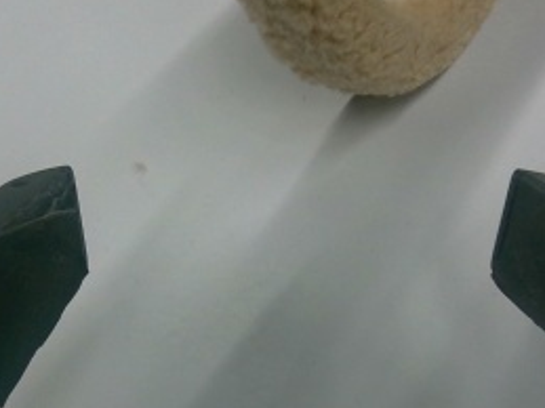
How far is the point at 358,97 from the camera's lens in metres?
0.171

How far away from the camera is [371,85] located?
0.445 feet

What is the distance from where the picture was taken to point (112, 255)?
152 millimetres

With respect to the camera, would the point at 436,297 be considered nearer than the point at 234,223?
Yes

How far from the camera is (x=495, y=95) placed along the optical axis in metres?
0.161

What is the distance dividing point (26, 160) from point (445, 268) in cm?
16.2

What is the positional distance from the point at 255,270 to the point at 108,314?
0.048 m

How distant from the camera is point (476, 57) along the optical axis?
172 millimetres

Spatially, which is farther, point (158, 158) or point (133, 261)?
point (158, 158)

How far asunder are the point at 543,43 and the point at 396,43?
0.076 metres

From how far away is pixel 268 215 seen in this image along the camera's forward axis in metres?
0.150

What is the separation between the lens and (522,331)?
0.120m

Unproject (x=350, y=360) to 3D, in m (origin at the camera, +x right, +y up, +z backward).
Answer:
(0.021, -0.042, -0.123)

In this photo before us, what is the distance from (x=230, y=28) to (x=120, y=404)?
0.520ft

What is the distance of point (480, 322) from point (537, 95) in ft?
0.280

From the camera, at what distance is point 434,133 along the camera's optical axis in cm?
15.7

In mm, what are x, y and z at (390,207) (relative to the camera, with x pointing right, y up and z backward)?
(37, -1, -145)

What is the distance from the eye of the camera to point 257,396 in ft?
0.399

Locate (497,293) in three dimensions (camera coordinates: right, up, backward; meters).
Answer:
(0.061, -0.024, -0.126)

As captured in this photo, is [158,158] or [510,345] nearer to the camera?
[510,345]

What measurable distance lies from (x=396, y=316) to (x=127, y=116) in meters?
0.129

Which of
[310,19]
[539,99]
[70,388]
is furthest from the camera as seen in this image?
[539,99]

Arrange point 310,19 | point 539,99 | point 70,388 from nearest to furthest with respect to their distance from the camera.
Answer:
point 310,19, point 70,388, point 539,99
